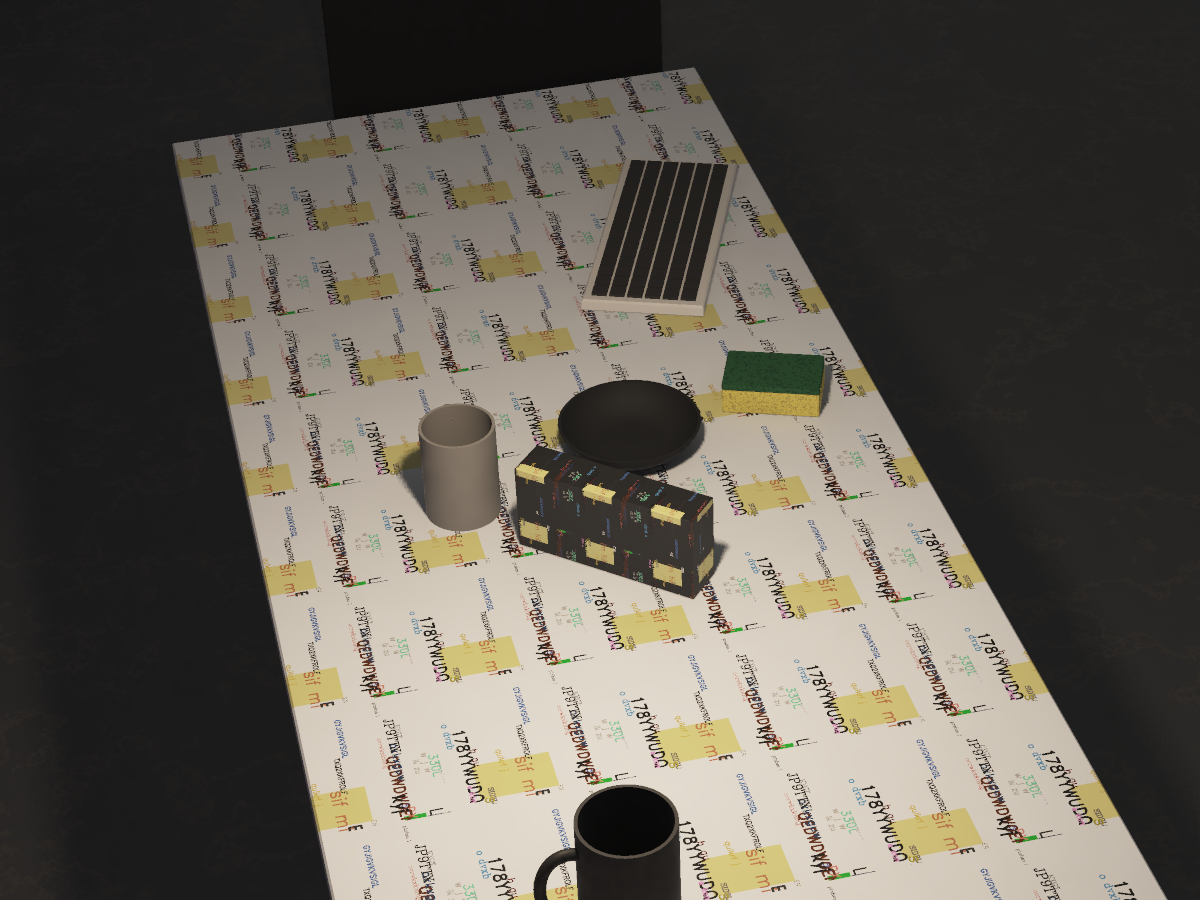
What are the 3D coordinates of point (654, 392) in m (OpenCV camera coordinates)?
(0.054, -0.057, 2.629)

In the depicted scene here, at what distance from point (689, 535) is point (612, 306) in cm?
48.9

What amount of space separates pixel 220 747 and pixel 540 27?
65.73 inches

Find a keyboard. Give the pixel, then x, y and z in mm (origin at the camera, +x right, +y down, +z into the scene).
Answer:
(661, 238), at (67, -230, 2876)

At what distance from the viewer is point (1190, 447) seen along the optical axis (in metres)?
3.801

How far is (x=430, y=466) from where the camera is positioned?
2.465 metres

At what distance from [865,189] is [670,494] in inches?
83.63

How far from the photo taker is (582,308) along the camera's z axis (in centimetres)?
279.5

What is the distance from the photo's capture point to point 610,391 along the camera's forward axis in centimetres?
263.2

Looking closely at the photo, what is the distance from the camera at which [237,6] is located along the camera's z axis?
5056mm

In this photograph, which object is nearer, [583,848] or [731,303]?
[583,848]

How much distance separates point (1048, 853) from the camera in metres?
2.126

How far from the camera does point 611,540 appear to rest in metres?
2.413

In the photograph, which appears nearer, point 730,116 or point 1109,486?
point 1109,486

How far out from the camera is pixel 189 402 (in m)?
3.987

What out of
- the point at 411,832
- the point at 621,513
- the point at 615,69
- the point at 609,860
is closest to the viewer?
the point at 609,860

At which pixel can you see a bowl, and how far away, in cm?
(629, 423), 262.1 cm

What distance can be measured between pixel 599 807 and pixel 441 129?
4.172 feet

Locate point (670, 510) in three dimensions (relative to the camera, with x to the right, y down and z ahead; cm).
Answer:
(6.3, 5.4, 236.4)
